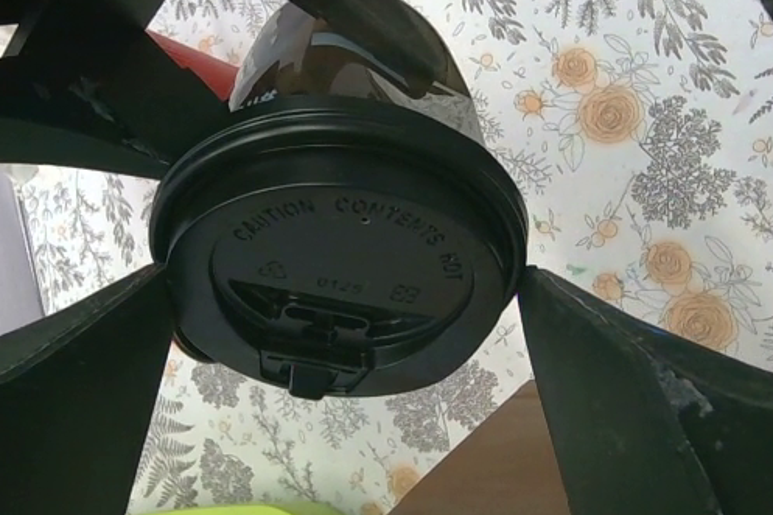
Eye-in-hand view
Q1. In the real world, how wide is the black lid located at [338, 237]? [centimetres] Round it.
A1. Around 8 centimetres.

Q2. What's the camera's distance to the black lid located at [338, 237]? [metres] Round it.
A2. Around 0.12 metres.

